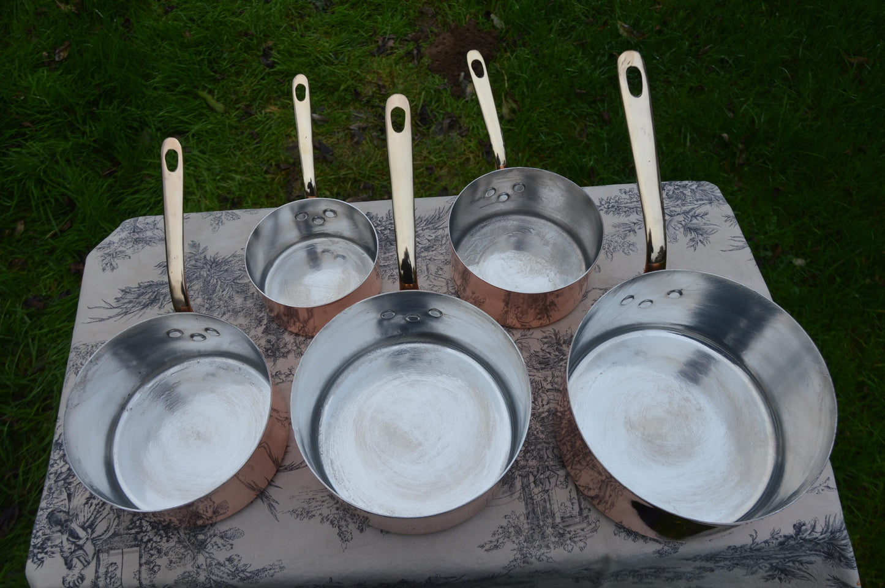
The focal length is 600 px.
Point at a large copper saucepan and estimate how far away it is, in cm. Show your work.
Position in the image: (688, 388)
Opposite edges: (621, 55), (720, 526)
Apparent span = sqrt((720 - 621)^2 + (526 - 55)^2) = 481 px
Physical span: about 37.3 cm
Depth = focal length * physical span / apparent span = 600 * 37.3 / 481 = 46.5 cm
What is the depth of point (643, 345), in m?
0.516
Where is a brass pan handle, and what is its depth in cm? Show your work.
Position in the image: (644, 159)
Opposite edges: (628, 51), (660, 267)
Apparent span = sqrt((660 - 628)^2 + (267 - 51)^2) = 218 px
Physical span: about 16.9 cm
Depth = focal length * physical span / apparent span = 600 * 16.9 / 218 = 46.5 cm
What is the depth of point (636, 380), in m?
0.494
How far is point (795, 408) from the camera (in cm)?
46.5
